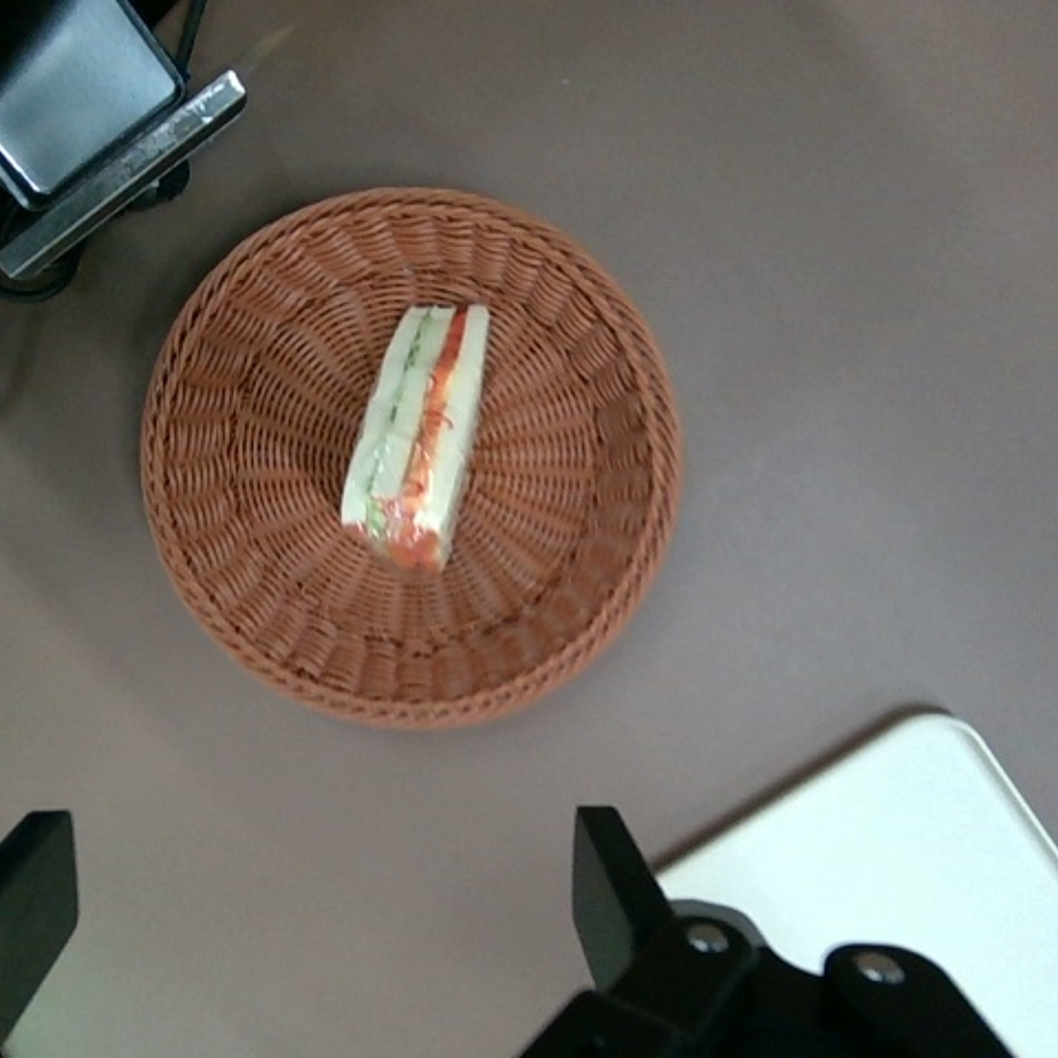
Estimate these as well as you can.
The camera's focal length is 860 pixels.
Question: Give an estimate of the distance between the tray at x=915, y=838 and the sandwich at x=419, y=433.
[A] 789 millimetres
[B] 415 millimetres
Answer: B

Question: width of the basket at x=256, y=554?
[A] 294 millimetres
[B] 168 millimetres
[C] 96 millimetres
Answer: A

Question: Could a parallel gripper set to 30 millimetres close around the sandwich at x=419, y=433?
[A] No
[B] Yes
Answer: A

Question: Is the sandwich at x=419, y=433 farther from the camera than the tray at x=915, y=838, or is it the other way around?
[A] the sandwich
[B] the tray
Answer: B

